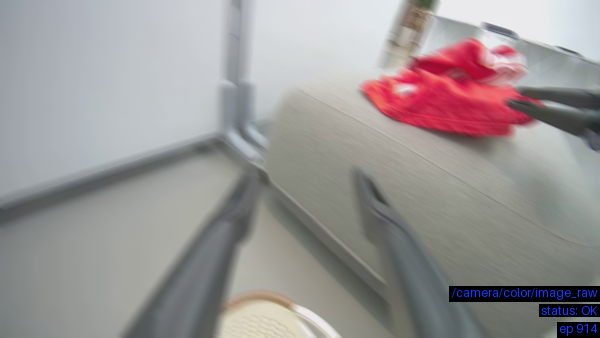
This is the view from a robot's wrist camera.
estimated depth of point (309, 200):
45.1 centimeters
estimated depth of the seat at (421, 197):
31.0 centimeters
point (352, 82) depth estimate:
45.4 centimeters
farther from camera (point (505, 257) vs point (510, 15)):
point (510, 15)
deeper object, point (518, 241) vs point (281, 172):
point (281, 172)
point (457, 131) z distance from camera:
32.0 centimeters
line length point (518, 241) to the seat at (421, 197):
11.4 centimeters
